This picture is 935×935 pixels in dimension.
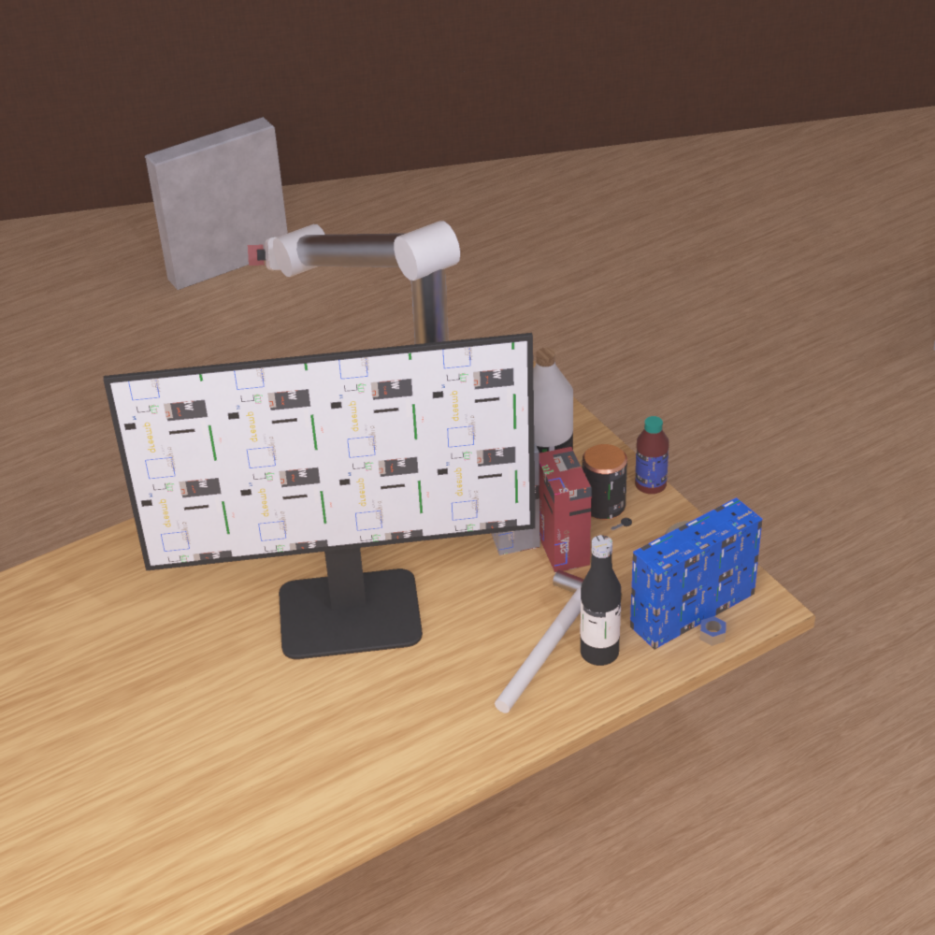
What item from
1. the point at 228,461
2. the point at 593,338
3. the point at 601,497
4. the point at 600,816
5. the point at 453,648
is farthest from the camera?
the point at 593,338

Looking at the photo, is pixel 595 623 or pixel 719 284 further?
pixel 719 284

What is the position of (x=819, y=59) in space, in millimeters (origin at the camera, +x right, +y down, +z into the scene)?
(1064, -1233, 5116)

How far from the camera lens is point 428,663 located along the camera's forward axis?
2.601 metres

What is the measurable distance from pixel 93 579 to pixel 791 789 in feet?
4.684

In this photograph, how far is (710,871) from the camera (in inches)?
124.84

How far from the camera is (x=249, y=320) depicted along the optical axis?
4561 mm

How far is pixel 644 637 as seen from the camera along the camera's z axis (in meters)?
2.615

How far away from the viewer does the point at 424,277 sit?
8.215 feet

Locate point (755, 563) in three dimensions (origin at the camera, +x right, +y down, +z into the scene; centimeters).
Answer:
(45.0, 14.9, 263.9)

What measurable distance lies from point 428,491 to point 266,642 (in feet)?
1.209

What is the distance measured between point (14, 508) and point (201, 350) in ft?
2.332

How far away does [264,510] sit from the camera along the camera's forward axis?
8.253 ft

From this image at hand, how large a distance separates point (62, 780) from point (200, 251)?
2432mm

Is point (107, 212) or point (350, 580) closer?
point (350, 580)

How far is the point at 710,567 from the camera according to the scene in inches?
101.14

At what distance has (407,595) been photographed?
2701 mm

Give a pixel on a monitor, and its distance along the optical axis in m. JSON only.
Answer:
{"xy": [331, 470], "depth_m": 2.480}
